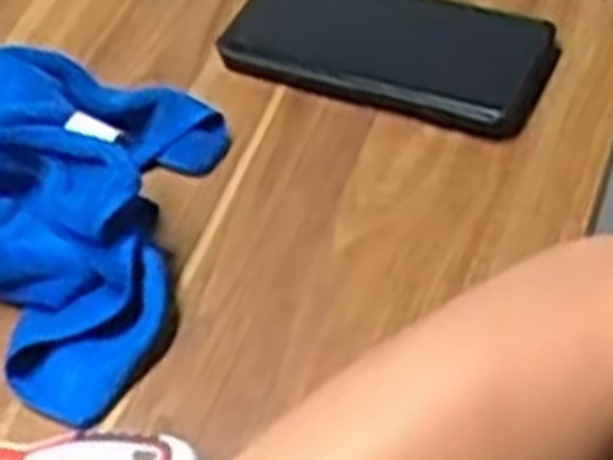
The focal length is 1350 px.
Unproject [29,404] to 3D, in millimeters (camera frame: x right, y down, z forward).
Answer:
(-121, 77, 598)

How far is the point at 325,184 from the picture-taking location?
0.671 m

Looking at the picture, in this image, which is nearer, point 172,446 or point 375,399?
point 375,399

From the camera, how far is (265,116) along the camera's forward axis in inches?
28.00

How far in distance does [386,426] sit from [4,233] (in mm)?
304

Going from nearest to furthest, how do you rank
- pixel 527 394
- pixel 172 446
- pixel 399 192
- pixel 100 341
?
pixel 527 394 < pixel 172 446 < pixel 100 341 < pixel 399 192

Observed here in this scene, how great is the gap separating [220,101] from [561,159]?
18.9cm

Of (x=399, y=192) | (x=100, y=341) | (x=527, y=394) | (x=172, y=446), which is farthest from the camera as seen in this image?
(x=399, y=192)

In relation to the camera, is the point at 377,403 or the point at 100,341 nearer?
the point at 377,403

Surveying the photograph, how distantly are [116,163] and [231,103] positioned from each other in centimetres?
13.9

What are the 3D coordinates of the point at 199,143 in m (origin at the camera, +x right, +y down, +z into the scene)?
(-0.054, -0.044, 0.684)

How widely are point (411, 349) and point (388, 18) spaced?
38.0cm

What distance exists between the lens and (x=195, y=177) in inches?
26.93

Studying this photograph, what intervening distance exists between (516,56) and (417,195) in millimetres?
101

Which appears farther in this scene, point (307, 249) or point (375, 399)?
point (307, 249)

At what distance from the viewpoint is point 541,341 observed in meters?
0.387

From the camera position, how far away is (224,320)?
0.622 m

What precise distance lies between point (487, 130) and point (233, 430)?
206 millimetres

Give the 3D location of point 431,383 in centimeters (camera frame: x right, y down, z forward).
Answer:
(3.6, 4.4, 38.2)

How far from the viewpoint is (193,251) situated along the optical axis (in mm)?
652

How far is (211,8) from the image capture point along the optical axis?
2.573 ft

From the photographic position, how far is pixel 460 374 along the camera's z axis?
0.382 m

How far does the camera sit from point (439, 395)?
37.9cm
